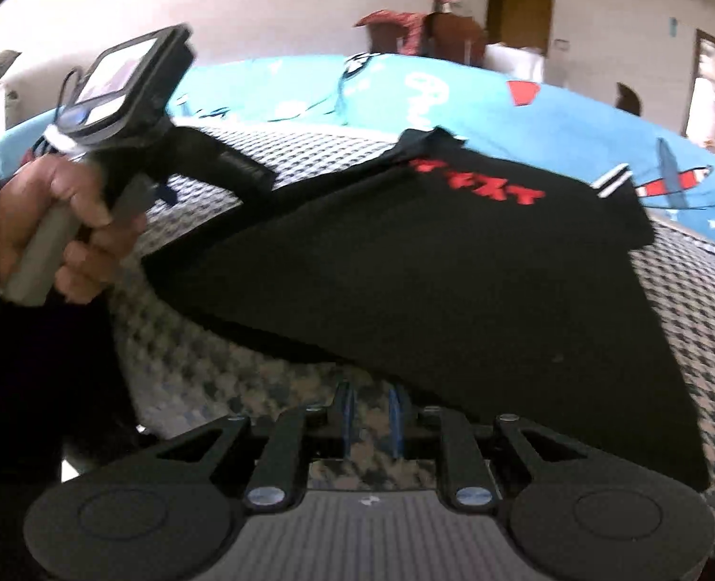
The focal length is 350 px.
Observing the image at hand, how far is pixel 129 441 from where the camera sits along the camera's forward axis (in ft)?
0.515

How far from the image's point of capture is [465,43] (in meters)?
1.252

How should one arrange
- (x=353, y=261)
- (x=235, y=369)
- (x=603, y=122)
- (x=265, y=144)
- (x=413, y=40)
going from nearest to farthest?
(x=235, y=369)
(x=353, y=261)
(x=603, y=122)
(x=265, y=144)
(x=413, y=40)

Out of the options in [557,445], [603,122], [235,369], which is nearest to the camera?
[557,445]

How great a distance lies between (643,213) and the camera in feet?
1.114

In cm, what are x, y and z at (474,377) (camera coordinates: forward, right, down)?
(19.3, 6.8, 5.0)

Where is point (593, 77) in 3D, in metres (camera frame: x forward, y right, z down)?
(2.640, 2.483, -2.339)

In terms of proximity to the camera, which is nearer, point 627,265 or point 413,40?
point 627,265

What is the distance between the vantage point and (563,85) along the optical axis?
184.4cm

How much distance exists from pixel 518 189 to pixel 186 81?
907 millimetres

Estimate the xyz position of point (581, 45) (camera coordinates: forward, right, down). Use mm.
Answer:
(2559, 2383, -2719)

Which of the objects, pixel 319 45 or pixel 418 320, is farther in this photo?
pixel 319 45

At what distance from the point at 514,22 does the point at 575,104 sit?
404.9 cm

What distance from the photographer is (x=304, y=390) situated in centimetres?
19.0

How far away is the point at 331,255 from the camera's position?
10.97 inches

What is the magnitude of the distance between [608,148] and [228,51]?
1.609m

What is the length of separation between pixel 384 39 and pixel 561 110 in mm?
1535

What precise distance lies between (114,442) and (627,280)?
425 millimetres

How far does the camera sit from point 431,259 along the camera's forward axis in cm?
27.7

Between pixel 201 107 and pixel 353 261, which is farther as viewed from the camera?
pixel 201 107

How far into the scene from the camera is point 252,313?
23.2 centimetres

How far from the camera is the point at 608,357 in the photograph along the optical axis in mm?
198

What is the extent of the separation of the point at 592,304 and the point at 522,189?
0.189 metres
